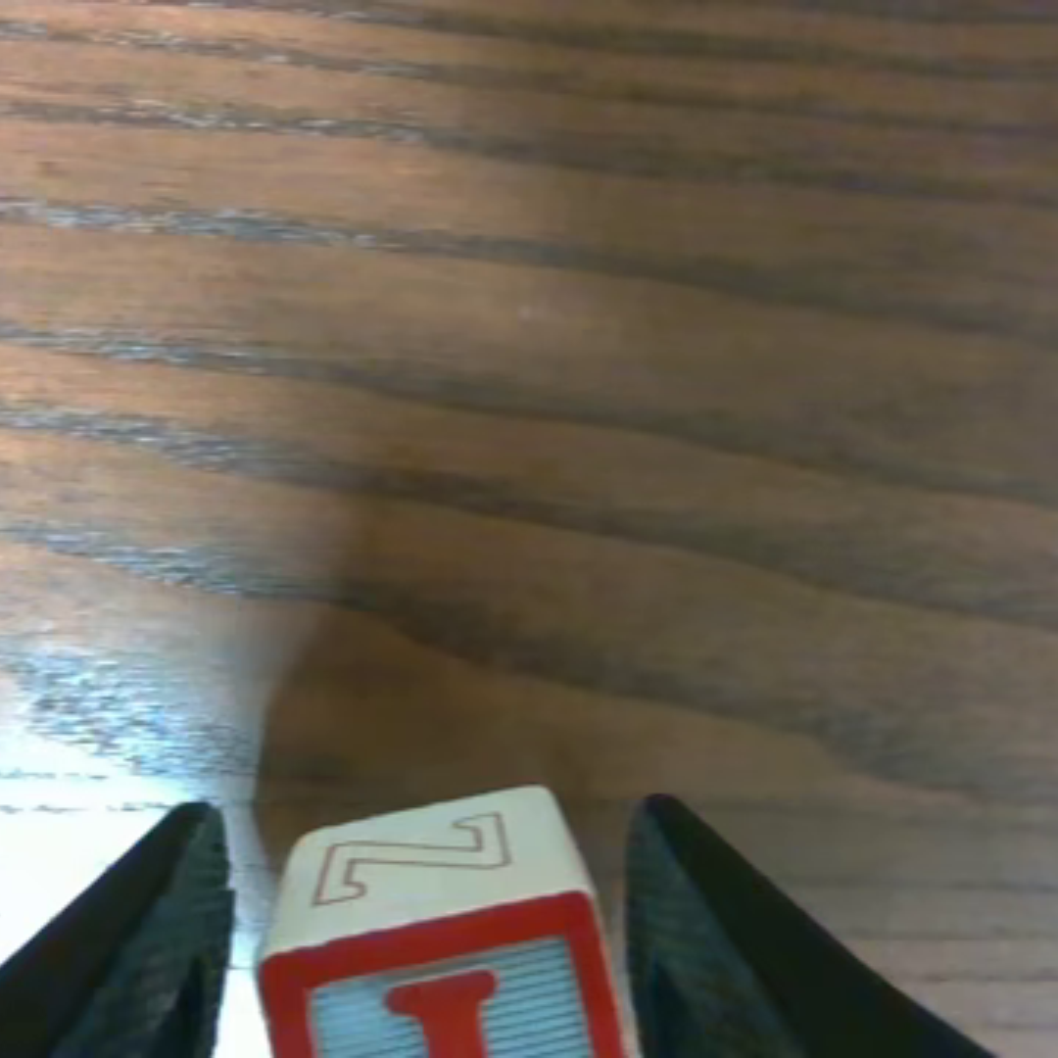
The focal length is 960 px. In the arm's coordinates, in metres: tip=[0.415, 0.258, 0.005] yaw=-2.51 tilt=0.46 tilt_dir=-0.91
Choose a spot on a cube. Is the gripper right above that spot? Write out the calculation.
Cube: pixel (433, 959)
Spot straight below the gripper: (412, 874)
Error right in the image ≈ 0.002 m
Error up in the image ≈ 0.000 m
Image right, in the arm's axes = (cos(yaw), sin(yaw)) = (cos(-2.51), sin(-2.51)) = (-0.807, -0.590)
Image up, in the arm's axes = (-sin(yaw), cos(yaw)) = (0.590, -0.807)
Move = error right × image right + error up × image up = 0.002 × (-0.807, -0.590) + 0.000 × (0.590, -0.807) = (-0.002, -0.001) m
Target = tip + move = (0.415, 0.258) + (-0.002, -0.001) = (0.413, 0.257) m
Length of the move = √((-0.002)² + (-0.001)²) = 0.002 m
Lined up (within 0.02 m)? 0.002 < 0.02, so yes
